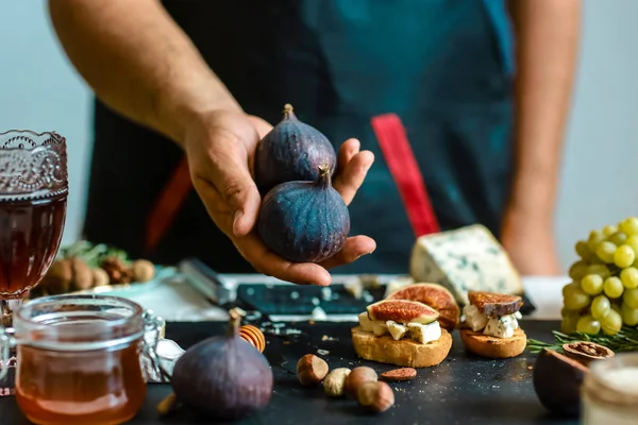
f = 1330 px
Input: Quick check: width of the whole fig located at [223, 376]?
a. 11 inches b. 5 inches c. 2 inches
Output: c
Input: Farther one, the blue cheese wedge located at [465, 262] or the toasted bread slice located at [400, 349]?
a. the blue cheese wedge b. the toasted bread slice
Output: a
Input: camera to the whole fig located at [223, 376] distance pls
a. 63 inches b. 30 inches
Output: b
